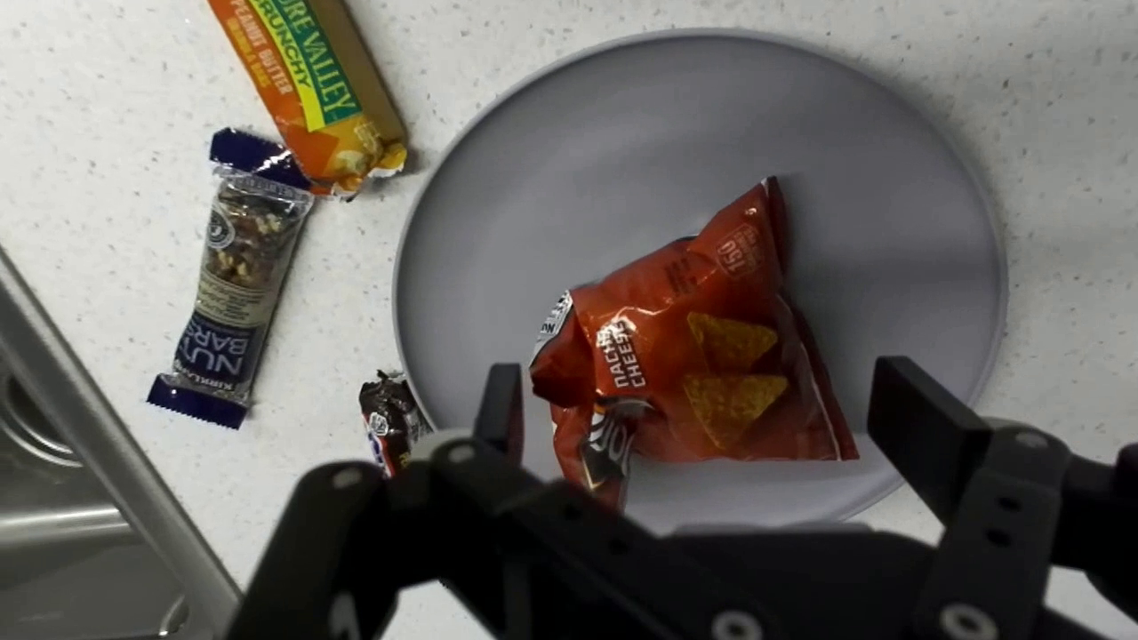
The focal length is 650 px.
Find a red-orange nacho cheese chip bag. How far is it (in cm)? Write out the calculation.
Position in the image: (677, 370)
Edge pixels: (543, 397), (803, 321)
Apparent size = √((803 - 543)² + (397 - 321)²) = 271 px
True size ≈ 11.3 cm
Depth = focal length · true size / apparent size = 650 · 11.3 / 271 = 27.1 cm
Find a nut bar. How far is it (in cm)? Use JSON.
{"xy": [262, 201], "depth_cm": 28.1}
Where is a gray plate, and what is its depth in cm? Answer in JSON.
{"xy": [594, 167], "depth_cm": 27.0}
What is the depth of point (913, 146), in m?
0.25
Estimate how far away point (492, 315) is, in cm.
30.8
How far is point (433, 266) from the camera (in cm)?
29.7
